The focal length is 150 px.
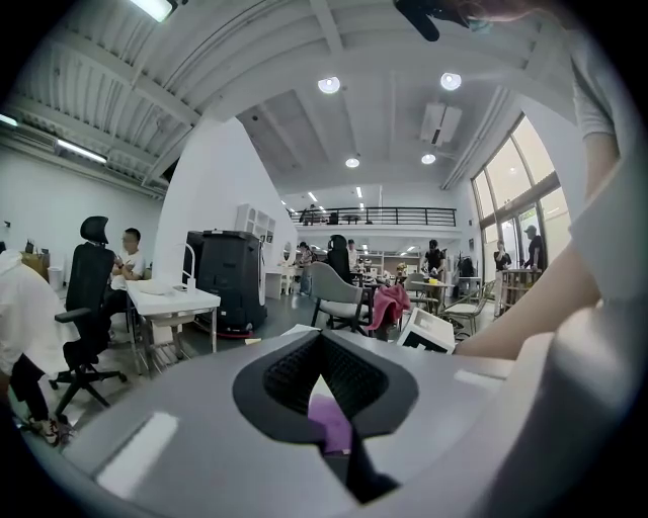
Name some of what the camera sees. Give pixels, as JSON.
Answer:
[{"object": "purple towel", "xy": [331, 426]}]

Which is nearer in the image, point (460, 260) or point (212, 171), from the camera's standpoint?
point (212, 171)

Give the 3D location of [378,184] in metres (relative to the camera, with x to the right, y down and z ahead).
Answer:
(2.636, -3.069, 6.078)

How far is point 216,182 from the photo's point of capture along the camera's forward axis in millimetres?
2081

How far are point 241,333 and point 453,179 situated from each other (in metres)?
7.701

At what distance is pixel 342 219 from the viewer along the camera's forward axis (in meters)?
6.929

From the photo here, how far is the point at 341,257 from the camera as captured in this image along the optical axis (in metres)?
1.522

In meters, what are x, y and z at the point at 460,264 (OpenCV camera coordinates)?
(4.831, 0.338, 4.075)

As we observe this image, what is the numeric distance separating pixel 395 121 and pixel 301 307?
639.1 centimetres

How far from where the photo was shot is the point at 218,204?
7.210 feet

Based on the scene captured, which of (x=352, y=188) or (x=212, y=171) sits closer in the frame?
(x=212, y=171)

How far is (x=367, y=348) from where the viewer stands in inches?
2.77

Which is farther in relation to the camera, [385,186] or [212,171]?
[385,186]

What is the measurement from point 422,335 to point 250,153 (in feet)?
12.681

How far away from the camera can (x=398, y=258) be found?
6361 mm

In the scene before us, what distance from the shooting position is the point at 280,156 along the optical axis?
6.427m

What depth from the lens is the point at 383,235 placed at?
575.5 centimetres

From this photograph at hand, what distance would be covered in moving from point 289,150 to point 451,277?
848.0cm
